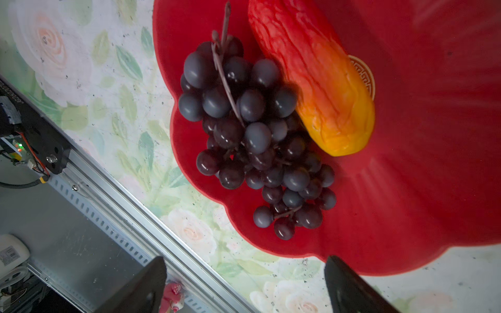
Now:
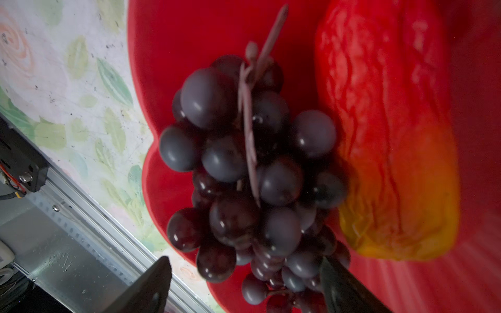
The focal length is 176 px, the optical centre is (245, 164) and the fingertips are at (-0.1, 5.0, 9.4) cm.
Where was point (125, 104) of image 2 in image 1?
[137, 80]
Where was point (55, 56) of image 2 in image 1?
[83, 48]
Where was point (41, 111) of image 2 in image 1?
[68, 97]
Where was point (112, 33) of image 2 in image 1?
[127, 25]
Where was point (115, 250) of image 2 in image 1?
[126, 223]
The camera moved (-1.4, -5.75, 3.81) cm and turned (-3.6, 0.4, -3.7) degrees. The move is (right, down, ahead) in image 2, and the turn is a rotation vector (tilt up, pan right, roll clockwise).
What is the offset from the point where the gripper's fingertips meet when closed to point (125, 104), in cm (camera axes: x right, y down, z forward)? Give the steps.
Same point in image 1: (137, 80)
Lens distortion: small
Corrected for the turn = (137, 80) rotated by (3.6, -0.4, 3.7) degrees = (138, 58)
Parallax in y = 58 - 104 = -46 px
Pixels from centre = 58 - 164 = -106 px
Depth = (focal length * move down - pixels from centre * move ahead) / parallax = (176 * (-5.75) - (-106) * 3.81) / (-46) = (-1012 - (-403.86)) / (-46) = -608.14 / (-46) = 13.2 cm
Right of the camera ~ -9.0 cm
Down from the camera ~ -4.3 cm
Offset = (right, down, depth) - fingertips = (-9.0, -4.3, 13.2) - (-0.1, 5.0, 9.4) = (-8.9, -9.3, 3.8) cm
Is that point where the fingertips would close? no
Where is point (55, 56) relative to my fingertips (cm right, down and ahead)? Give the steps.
Same point in image 1: (83, 48)
Lens distortion: small, but non-square pixels can throw off triangulation
Depth by eye ~ 14.0 cm
Right of the camera ~ -15.2 cm
Down from the camera ~ -8.2 cm
Offset = (right, down, depth) - fingertips = (-15.2, -8.2, 14.0) - (-0.1, 5.0, 9.4) = (-15.1, -13.2, 4.6) cm
Is that point where the fingertips would close? no
